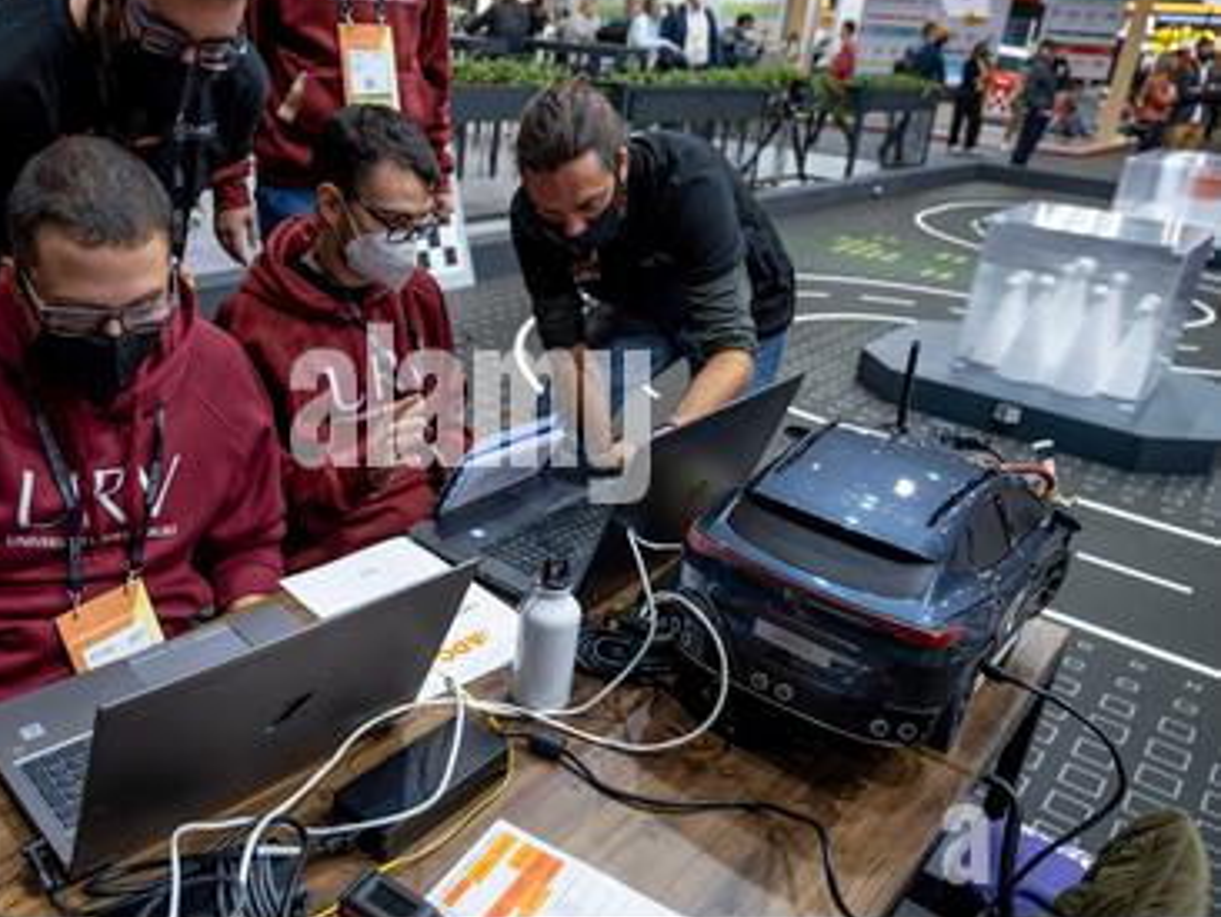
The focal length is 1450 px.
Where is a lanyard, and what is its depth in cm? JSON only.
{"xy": [78, 508], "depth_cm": 161.4}
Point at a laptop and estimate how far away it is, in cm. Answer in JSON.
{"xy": [208, 718], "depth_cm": 118.9}
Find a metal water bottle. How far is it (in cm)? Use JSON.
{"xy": [545, 641], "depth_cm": 147.3}
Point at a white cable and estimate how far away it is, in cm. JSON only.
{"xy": [455, 751], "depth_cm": 139.2}
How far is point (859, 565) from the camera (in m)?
1.455
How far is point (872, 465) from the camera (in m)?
1.593
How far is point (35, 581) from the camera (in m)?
1.624
